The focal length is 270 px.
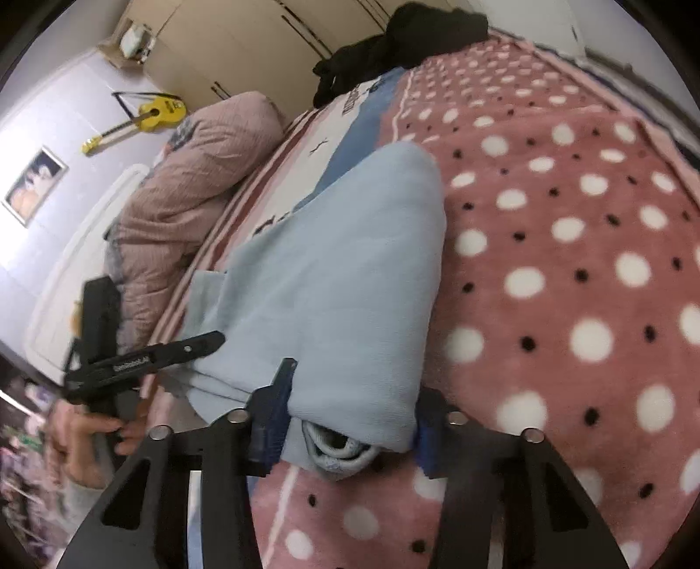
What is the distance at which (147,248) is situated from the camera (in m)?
0.58

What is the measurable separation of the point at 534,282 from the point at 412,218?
0.06 meters

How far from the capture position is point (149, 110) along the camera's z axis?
4.399 feet

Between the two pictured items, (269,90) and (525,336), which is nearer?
(525,336)

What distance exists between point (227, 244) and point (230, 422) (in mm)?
451

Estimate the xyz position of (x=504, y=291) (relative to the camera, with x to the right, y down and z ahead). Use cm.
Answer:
(7.4, -0.3, 10.9)

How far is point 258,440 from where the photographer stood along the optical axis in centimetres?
6.8

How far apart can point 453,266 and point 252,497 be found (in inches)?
7.32

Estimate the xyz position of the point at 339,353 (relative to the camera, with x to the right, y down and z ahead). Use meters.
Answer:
(-0.002, 0.019, 0.092)

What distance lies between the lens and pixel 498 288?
4.42 inches

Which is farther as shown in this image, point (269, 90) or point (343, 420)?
point (269, 90)

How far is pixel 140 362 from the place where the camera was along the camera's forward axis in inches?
6.45

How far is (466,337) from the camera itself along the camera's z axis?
11.1 centimetres

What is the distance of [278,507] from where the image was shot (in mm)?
117

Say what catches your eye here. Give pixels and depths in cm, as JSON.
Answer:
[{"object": "blanket", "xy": [569, 263], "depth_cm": 9.1}]

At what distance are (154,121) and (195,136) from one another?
157.7 centimetres

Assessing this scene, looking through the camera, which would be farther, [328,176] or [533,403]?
[328,176]

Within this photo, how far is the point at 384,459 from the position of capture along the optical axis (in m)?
0.10
